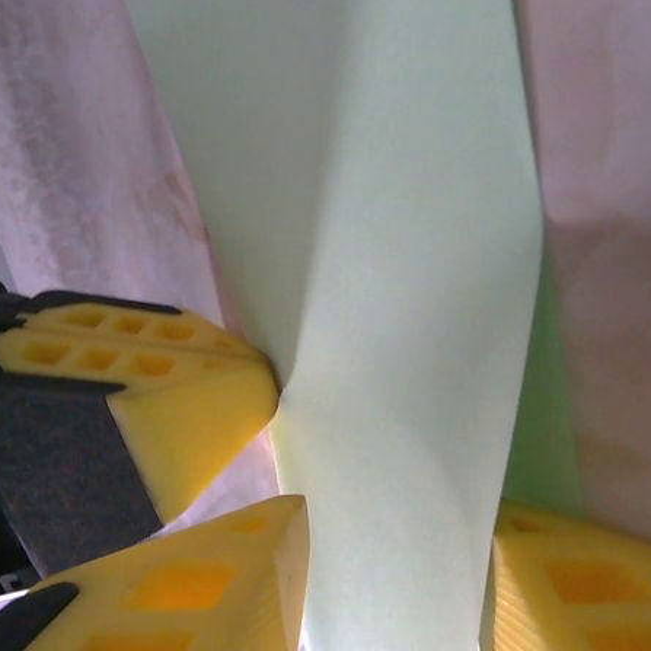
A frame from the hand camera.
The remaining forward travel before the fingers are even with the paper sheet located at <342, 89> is 30 mm.
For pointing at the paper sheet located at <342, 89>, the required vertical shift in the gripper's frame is up.
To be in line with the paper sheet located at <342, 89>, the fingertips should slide 8 mm left.
